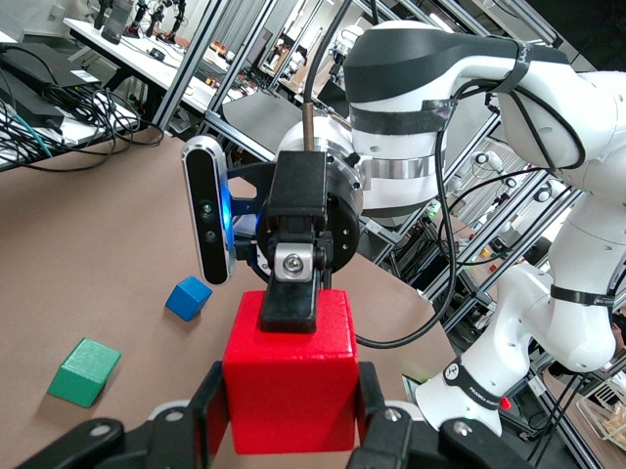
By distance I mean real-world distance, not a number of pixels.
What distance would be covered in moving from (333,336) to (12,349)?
19.49 inches

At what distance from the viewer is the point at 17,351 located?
456 mm

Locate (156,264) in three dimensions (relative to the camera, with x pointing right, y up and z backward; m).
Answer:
(-0.312, -0.050, -0.736)

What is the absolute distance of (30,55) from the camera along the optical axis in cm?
102.9

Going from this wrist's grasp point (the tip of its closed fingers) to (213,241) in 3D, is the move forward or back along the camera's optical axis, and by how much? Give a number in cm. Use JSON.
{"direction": "forward", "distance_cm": 9.9}

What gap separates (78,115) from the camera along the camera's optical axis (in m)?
1.014

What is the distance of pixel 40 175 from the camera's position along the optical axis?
74.6cm

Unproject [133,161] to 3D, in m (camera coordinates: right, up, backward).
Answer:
(-0.494, 0.209, -1.019)

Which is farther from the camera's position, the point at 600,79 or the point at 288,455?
the point at 288,455

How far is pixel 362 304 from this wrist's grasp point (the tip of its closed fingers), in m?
1.001

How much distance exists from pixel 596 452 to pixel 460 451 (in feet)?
5.696

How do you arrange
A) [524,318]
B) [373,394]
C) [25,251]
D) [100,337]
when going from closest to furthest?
[373,394]
[100,337]
[25,251]
[524,318]

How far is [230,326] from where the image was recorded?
0.718 m

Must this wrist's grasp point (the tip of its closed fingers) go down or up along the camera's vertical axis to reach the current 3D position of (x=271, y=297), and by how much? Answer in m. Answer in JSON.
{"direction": "up", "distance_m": 0.038}

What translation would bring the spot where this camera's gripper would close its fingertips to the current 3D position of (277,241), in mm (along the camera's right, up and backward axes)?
(-7, 61, -8)

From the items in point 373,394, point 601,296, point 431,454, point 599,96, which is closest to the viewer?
point 431,454

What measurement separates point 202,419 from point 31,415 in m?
0.422

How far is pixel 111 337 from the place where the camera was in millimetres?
547

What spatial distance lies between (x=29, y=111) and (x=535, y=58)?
985 millimetres

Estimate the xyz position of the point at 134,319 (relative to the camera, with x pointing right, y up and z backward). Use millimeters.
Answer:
(-288, -127, -598)

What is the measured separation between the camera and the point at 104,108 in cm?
112.8

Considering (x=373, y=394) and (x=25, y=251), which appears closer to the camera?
(x=373, y=394)

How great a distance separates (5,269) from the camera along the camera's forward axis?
534 mm

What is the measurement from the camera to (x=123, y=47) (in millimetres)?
1992

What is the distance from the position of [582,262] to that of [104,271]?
82.2cm

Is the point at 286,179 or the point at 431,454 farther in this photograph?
the point at 286,179

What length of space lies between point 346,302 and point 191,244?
0.757 metres
